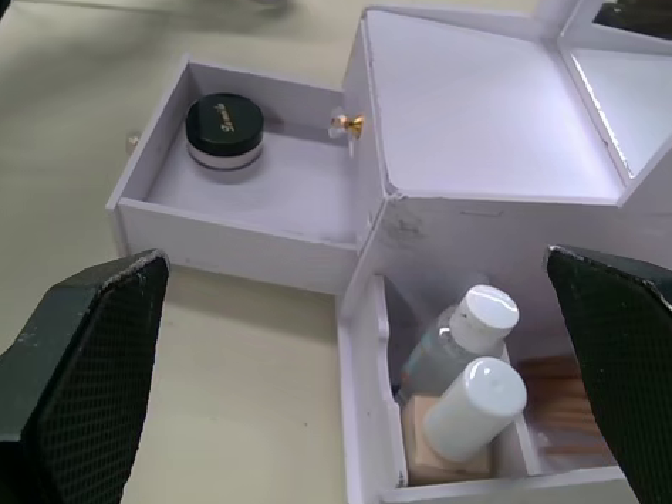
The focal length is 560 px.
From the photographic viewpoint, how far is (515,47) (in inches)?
13.70

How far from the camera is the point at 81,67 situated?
0.42 m

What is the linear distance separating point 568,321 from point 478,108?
21.9cm

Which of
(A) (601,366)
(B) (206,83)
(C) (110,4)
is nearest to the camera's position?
(A) (601,366)

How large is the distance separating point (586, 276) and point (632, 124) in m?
0.26

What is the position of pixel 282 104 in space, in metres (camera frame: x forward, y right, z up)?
(0.398, -0.039, 0.107)

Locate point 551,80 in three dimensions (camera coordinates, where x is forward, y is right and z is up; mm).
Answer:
(330, 129, 102)

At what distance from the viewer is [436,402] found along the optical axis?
24.7 centimetres

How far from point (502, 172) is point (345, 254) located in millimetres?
93

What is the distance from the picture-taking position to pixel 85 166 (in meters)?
0.37

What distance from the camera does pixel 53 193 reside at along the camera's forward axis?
0.35 m

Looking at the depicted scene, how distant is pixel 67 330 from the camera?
6.6 centimetres

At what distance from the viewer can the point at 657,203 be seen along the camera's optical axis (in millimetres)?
260

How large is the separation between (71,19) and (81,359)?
49.0cm

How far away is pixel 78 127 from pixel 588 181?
33.6cm

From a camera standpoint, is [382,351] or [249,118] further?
[249,118]

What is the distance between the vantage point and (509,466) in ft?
0.78

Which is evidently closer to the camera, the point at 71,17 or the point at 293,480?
the point at 293,480

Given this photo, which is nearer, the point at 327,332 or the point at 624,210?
the point at 624,210

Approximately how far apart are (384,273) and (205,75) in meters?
0.20

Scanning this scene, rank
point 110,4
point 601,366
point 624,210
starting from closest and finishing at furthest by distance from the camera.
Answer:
1. point 601,366
2. point 624,210
3. point 110,4

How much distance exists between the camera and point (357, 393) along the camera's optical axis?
29.6cm

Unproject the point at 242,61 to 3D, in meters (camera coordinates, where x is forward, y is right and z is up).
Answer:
(0.471, -0.081, 0.165)
